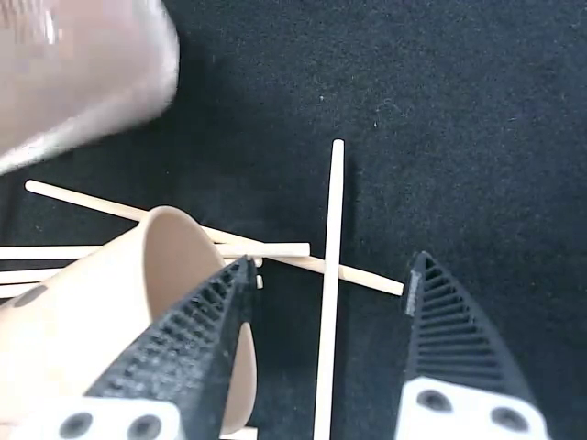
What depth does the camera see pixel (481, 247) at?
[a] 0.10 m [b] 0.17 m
[b] 0.17 m
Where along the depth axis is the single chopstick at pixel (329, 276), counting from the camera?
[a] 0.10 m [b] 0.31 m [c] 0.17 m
[c] 0.17 m
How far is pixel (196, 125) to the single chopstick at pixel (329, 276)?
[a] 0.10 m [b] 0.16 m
[a] 0.10 m
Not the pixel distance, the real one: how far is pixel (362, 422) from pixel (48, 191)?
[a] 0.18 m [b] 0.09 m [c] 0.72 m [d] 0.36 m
[a] 0.18 m
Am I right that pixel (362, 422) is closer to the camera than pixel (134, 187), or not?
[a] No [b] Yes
[b] Yes
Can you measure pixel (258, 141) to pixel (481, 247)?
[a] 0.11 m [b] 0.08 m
[a] 0.11 m
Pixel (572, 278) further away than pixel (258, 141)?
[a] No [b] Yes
[a] No
